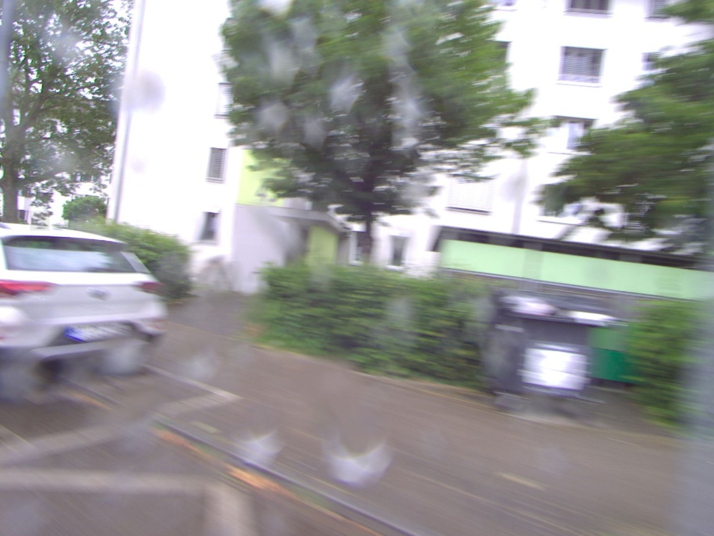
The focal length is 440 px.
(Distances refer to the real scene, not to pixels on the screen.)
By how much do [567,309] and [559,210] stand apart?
5.72 meters

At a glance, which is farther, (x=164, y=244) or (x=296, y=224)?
(x=296, y=224)

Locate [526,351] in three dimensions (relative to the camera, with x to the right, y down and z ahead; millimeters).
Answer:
(1982, 940, 5046)

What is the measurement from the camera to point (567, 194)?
9357 millimetres

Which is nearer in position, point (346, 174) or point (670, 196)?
point (670, 196)

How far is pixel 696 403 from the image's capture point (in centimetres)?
527

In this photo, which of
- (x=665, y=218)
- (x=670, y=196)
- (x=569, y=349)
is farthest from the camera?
(x=665, y=218)

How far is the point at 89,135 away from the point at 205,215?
11545 mm

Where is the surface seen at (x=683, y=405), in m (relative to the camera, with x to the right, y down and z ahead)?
(4.13, 1.68, 5.39)

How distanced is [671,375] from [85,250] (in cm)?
799

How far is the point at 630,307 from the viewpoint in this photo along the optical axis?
22.8ft

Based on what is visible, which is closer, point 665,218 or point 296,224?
point 665,218

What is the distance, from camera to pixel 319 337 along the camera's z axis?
694cm

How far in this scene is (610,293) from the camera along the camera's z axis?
24.0 feet

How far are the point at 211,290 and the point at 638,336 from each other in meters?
12.1

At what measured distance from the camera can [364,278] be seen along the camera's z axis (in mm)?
6951

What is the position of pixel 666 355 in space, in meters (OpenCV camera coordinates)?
(4.31, 1.17, 5.96)

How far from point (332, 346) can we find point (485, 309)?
2374 mm

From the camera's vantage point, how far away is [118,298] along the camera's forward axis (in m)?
4.69

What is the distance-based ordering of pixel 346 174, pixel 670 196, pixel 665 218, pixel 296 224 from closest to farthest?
pixel 670 196
pixel 665 218
pixel 346 174
pixel 296 224

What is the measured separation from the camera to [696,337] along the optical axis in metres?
5.33

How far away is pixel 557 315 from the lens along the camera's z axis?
5.09 metres

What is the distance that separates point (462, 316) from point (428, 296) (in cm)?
56
